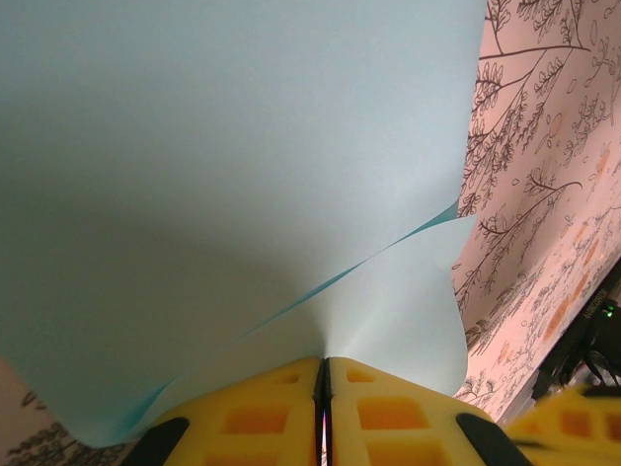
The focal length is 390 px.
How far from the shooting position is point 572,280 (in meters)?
0.272

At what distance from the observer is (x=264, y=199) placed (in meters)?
0.065

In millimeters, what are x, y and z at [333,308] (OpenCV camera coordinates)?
(5, 17, 89)

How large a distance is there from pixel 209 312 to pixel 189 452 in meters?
0.021

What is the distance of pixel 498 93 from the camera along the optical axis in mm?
102

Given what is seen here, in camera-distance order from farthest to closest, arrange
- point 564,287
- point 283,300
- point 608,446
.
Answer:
point 564,287
point 608,446
point 283,300

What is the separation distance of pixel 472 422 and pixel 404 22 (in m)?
0.070

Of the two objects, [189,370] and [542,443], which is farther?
[542,443]

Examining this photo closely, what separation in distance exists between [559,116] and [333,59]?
0.374 ft

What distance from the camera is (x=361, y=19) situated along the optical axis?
0.208 feet

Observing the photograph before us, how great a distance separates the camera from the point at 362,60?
0.220 ft

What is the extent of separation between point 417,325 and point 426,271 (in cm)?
1.9

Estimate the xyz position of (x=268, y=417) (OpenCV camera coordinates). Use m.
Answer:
(-0.008, 0.033, 0.068)

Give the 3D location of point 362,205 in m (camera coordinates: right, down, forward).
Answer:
(0.011, -0.006, 0.082)

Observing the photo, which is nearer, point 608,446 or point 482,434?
point 482,434

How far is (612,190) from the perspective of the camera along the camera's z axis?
0.809ft

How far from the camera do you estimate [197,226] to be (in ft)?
0.191

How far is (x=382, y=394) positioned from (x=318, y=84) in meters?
0.056

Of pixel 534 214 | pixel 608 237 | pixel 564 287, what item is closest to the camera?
pixel 534 214

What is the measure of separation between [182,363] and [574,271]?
0.285 metres

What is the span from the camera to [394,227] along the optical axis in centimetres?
9.3

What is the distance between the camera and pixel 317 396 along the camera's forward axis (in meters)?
0.073

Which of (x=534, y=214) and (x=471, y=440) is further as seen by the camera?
(x=534, y=214)
